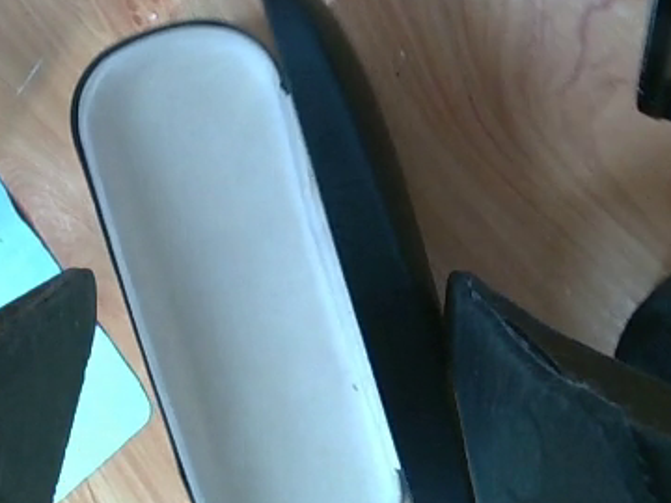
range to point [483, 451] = 5 inches
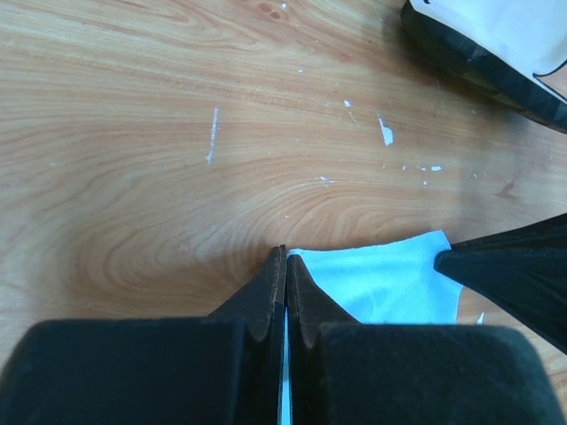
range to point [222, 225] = 6 inches
